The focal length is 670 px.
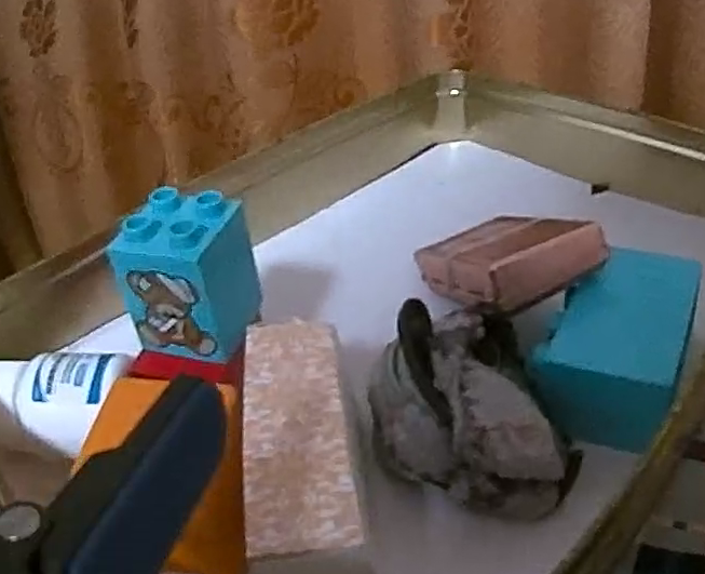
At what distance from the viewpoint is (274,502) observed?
0.462ft

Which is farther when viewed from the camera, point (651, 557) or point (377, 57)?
point (377, 57)

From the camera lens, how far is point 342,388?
17.0cm

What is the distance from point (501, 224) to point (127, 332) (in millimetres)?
153

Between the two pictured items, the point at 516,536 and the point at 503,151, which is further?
the point at 503,151

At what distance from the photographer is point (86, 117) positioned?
30.51 inches

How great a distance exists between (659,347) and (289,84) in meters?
0.47

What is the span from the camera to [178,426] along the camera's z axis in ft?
0.32

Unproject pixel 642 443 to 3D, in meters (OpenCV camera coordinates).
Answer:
(0.083, 0.049, 0.179)

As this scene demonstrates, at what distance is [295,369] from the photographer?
174 millimetres

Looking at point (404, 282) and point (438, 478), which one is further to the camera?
point (404, 282)

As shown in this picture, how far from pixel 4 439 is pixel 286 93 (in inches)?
17.80

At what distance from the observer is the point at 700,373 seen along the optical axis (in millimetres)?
148

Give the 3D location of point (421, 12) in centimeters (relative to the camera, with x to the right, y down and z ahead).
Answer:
(4.3, -18.8, 42.6)

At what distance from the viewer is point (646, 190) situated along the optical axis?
0.950ft

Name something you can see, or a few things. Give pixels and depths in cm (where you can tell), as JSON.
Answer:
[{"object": "orange block", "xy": [212, 519]}, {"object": "blue toy brick", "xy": [185, 270], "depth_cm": 17.7}, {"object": "white tube", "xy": [44, 389], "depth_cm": 18.6}, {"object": "gold metal tray", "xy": [622, 519], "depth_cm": 13.0}, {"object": "teal box", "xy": [622, 357], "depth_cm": 17.6}, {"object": "speckled pink block", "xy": [303, 432], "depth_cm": 15.6}]

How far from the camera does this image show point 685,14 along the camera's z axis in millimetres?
367

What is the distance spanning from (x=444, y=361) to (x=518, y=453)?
0.117 feet
